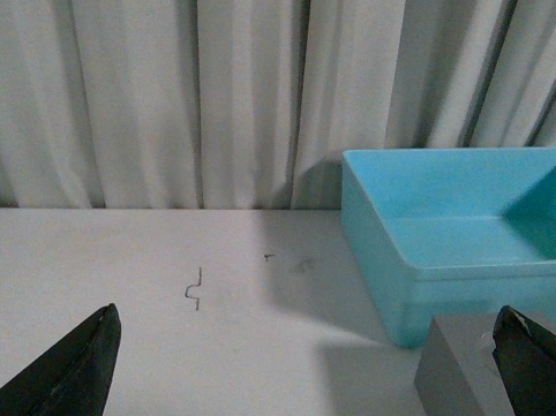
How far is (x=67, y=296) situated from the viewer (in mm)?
477

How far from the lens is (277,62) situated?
1.726ft

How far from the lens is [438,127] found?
58.5 cm

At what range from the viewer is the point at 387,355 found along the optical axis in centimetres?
42.9

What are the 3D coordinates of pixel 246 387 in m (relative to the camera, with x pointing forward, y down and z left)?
(0.391, 0.154, 0.027)

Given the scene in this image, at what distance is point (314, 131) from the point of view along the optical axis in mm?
569

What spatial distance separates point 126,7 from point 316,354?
40.3 centimetres

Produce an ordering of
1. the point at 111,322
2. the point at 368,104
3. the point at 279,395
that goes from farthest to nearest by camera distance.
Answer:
the point at 368,104 > the point at 279,395 > the point at 111,322

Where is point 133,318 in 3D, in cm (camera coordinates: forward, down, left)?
(45.5, 11.1, 14.6)

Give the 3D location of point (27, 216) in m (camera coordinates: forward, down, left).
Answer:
(0.601, 0.011, 0.338)

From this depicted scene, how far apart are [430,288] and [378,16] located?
29.4 centimetres

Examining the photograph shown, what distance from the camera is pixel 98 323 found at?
0.288 feet

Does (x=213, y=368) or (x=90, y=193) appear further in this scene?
(x=90, y=193)

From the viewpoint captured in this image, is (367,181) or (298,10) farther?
(367,181)

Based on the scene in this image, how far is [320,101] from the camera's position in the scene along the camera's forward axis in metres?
0.544

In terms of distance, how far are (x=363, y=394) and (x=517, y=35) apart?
436 mm

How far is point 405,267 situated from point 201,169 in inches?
12.34

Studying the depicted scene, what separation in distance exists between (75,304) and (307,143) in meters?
0.326

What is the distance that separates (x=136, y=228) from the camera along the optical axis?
1.926 feet

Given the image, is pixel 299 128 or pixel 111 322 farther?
pixel 299 128

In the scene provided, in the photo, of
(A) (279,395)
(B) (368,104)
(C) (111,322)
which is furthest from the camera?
(B) (368,104)

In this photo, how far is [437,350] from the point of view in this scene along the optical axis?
1.147 feet

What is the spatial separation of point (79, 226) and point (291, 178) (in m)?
0.285
